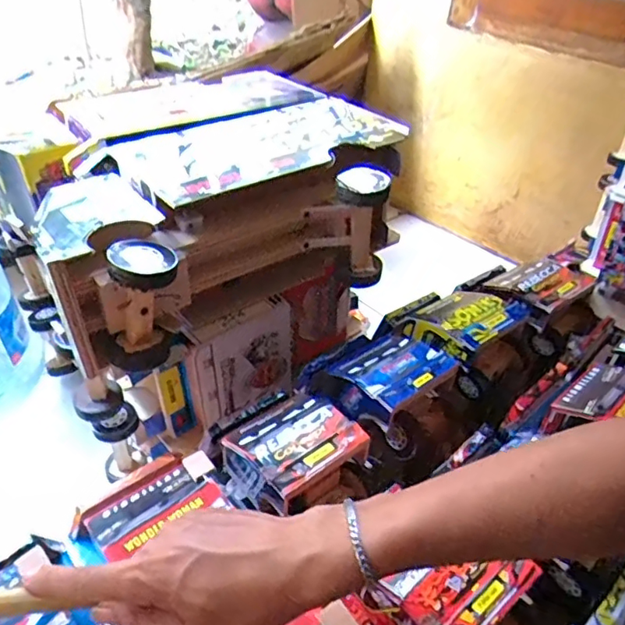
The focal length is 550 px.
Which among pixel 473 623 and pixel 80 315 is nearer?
pixel 473 623

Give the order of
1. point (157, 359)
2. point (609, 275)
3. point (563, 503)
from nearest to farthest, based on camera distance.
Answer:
1. point (563, 503)
2. point (157, 359)
3. point (609, 275)

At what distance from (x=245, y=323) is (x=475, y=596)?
1.231 feet

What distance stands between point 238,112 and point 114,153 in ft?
0.675

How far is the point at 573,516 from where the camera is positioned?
31.4cm

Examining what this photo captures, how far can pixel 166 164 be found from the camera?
607mm

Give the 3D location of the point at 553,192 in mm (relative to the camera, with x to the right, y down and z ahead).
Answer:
(544, -272, 1244)

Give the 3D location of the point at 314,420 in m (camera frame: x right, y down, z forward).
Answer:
(0.002, 0.102, 0.523)

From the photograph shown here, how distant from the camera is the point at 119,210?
1.833 feet

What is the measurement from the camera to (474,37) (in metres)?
1.100

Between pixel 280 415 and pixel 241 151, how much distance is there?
28.9cm

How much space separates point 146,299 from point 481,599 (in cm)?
38.3

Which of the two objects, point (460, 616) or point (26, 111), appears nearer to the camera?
point (460, 616)

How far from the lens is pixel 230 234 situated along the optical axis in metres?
0.610

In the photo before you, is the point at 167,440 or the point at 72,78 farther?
the point at 72,78

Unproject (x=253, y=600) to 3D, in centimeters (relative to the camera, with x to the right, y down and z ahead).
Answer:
(-3.2, 15.7, 30.1)

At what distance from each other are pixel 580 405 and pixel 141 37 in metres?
2.270

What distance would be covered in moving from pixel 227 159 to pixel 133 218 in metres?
0.122

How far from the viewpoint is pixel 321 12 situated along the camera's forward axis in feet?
4.469

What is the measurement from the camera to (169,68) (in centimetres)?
242.4

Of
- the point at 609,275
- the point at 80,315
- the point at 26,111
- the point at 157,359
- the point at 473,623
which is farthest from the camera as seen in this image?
the point at 26,111

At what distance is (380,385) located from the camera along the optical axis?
21.86 inches

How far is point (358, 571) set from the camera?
1.003 feet
